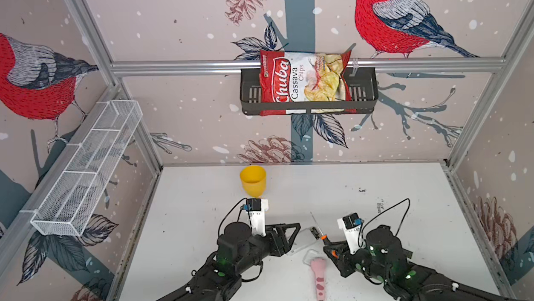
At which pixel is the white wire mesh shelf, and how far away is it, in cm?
(110, 123), 91.9 cm
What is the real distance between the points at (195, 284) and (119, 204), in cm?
59.7
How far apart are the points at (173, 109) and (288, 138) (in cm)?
42.7
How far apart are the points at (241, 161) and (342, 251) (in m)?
0.665
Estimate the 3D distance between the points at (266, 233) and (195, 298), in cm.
22.7
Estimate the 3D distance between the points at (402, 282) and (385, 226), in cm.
12.7
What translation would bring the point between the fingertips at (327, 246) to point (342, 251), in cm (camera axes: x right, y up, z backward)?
2.5, 0.5, 8.3
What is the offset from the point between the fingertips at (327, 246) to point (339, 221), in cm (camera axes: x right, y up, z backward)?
1.8, 7.7, 8.0
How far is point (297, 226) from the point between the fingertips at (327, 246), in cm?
12.1
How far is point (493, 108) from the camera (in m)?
1.037
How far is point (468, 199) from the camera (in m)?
1.178
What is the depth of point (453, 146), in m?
1.221
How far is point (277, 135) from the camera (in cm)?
118.5
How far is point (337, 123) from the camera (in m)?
1.154
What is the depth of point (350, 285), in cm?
91.4
